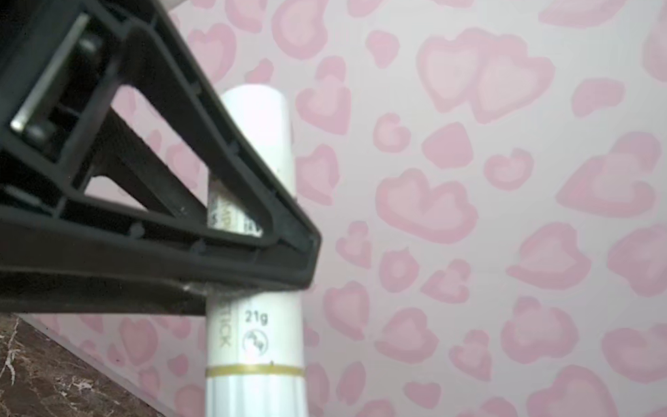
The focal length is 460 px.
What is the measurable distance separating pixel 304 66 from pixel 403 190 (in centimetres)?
17.8

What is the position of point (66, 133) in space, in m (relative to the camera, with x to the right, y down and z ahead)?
(-0.053, -0.014, 0.083)

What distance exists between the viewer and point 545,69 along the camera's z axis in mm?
514

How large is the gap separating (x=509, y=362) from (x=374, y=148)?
253 mm

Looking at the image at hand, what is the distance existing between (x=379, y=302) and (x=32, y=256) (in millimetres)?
503

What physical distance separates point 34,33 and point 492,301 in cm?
51.5

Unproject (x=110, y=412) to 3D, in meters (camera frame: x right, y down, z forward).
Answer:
(-0.297, 0.258, 0.544)

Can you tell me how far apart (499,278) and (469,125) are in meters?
0.149

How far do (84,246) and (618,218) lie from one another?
51.9 cm

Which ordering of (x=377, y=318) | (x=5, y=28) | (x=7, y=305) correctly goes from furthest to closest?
1. (x=377, y=318)
2. (x=7, y=305)
3. (x=5, y=28)

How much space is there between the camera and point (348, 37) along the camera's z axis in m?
0.554

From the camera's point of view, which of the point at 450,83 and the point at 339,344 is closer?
the point at 450,83

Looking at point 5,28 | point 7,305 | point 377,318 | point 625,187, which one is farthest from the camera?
point 377,318

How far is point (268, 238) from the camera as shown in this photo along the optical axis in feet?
0.352

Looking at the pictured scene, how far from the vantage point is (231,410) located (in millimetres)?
99

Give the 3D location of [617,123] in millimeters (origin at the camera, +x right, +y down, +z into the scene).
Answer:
(241, -66, 502)

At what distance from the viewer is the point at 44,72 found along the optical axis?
0.073 meters

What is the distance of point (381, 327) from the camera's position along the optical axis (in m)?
0.555

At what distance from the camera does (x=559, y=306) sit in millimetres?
516

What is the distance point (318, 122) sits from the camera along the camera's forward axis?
56.5 cm

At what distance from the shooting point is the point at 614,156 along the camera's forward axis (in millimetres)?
503

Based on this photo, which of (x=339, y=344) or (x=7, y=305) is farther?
(x=339, y=344)
